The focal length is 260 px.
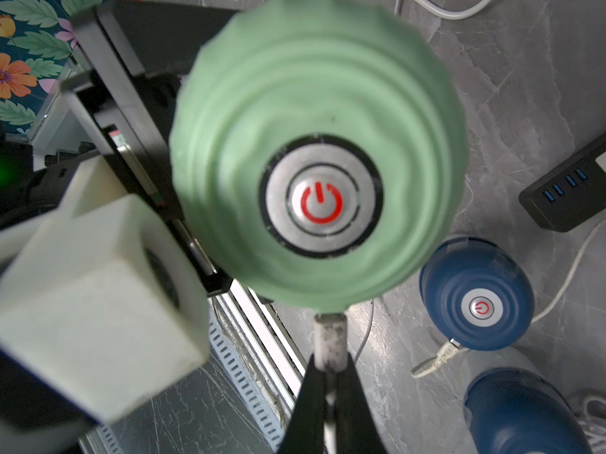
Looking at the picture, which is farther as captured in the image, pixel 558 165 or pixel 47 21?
pixel 47 21

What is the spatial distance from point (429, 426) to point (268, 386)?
0.774 ft

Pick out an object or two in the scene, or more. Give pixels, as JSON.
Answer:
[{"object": "white cable plug", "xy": [330, 334]}]

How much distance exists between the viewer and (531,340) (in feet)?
0.906

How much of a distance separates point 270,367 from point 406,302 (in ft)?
0.769

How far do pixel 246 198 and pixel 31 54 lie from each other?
2.314ft

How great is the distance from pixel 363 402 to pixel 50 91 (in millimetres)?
783

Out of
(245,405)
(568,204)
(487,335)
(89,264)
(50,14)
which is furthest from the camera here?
(50,14)

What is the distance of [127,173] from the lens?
0.359 feet

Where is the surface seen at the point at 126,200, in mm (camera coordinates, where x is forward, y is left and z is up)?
(61, 40, 6)

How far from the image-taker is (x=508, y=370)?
0.238 meters

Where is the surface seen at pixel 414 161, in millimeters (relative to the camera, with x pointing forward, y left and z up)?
(58, -27, 15)

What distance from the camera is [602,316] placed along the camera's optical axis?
0.248 metres

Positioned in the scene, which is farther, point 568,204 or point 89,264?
point 568,204

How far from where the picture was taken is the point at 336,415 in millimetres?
76

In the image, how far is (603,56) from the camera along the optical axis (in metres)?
0.229

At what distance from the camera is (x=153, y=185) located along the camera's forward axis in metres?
0.111

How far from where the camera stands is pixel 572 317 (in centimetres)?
25.9
